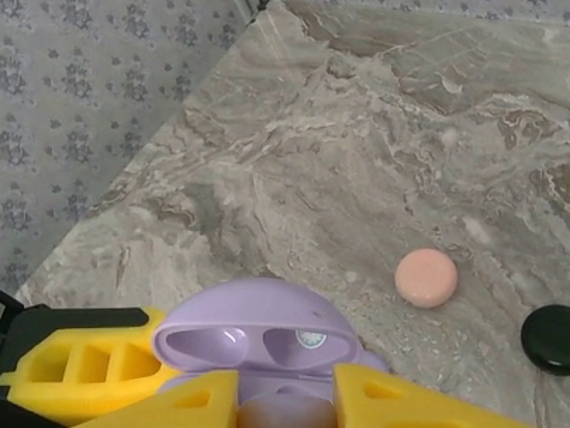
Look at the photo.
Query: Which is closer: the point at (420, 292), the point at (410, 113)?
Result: the point at (420, 292)
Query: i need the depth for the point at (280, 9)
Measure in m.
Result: about 0.781 m
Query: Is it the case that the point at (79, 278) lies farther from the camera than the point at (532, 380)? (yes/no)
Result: yes
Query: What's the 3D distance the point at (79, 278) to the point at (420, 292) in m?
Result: about 0.383 m
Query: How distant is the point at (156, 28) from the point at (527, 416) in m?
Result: about 0.640 m
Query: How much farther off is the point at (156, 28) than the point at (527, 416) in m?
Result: about 0.371 m
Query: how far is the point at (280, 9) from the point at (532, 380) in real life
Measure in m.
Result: about 0.597 m
